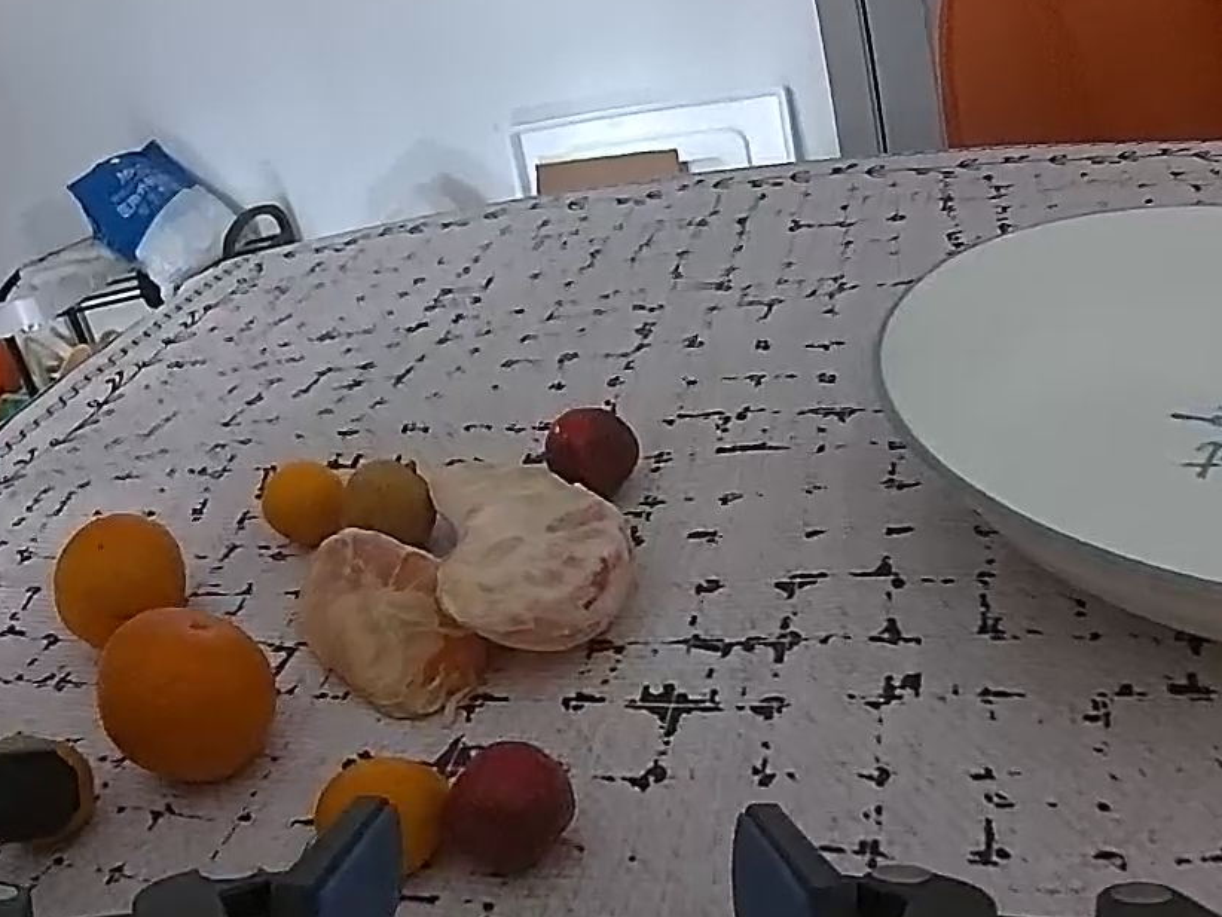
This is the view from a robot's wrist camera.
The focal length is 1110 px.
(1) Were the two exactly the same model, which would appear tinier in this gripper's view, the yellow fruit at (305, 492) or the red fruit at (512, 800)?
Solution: the yellow fruit
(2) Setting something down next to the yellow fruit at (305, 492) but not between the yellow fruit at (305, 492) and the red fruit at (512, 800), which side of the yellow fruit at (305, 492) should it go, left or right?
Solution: left
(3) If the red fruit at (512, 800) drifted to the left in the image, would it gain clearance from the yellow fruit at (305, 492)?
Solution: no
